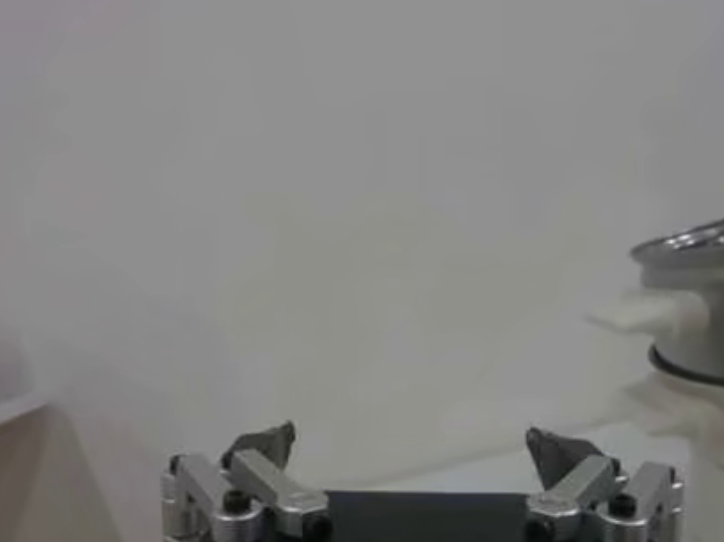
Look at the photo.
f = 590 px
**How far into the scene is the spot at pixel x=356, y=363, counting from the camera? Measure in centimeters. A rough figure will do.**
68 cm

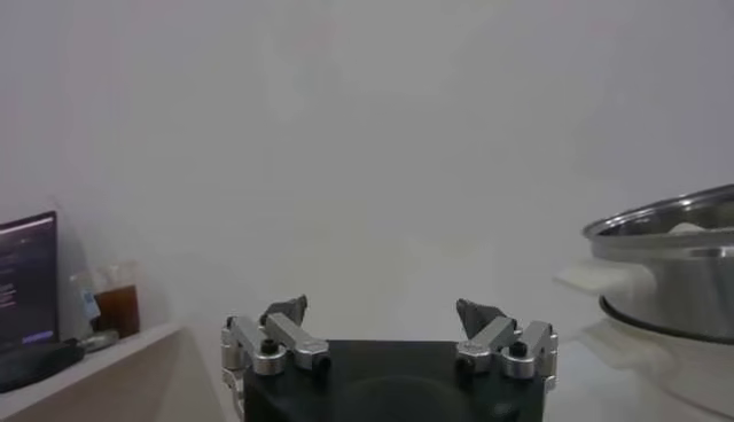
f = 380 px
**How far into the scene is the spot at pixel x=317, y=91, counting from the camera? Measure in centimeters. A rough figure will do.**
65 cm

